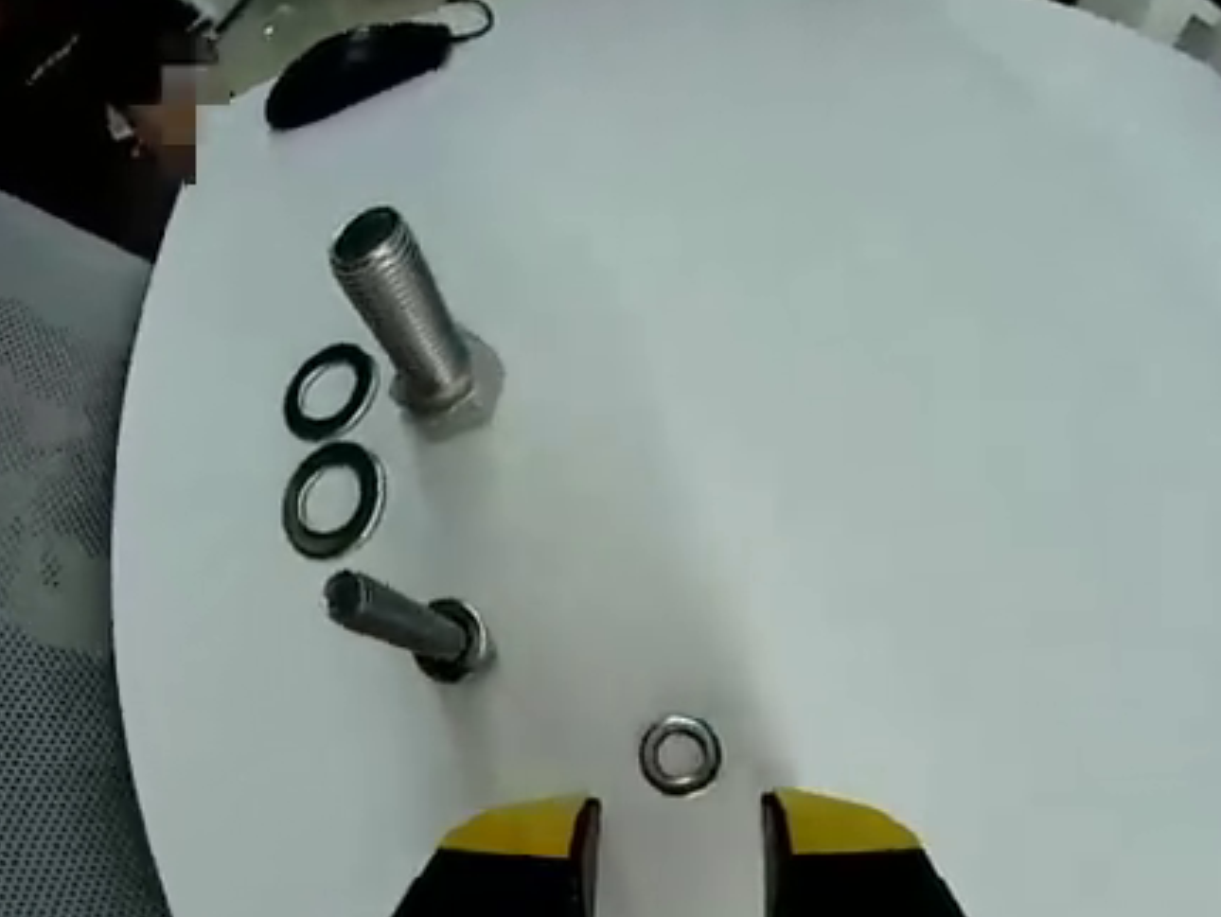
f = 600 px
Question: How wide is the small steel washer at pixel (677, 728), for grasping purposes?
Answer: 1.9cm

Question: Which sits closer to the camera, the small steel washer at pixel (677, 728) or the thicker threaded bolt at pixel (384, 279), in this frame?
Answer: the thicker threaded bolt

